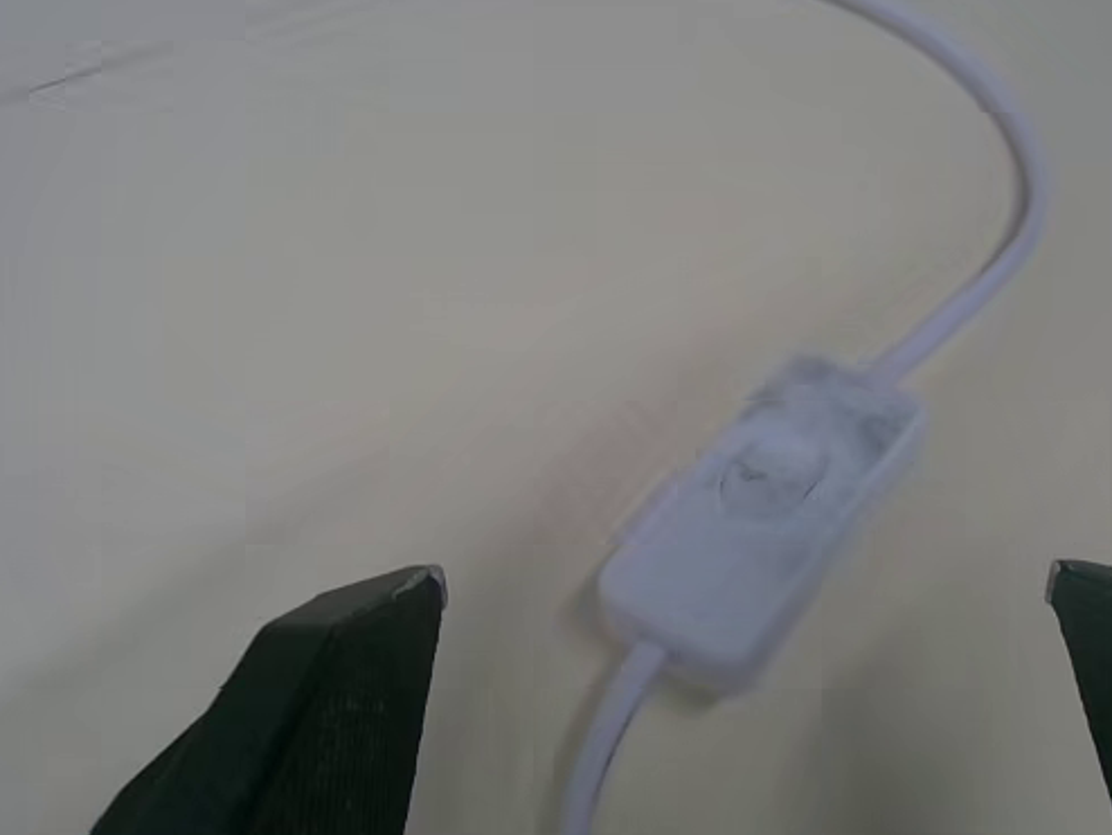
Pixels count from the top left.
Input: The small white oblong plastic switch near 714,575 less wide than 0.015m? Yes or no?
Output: no
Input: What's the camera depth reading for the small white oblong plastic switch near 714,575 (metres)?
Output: 0.128m
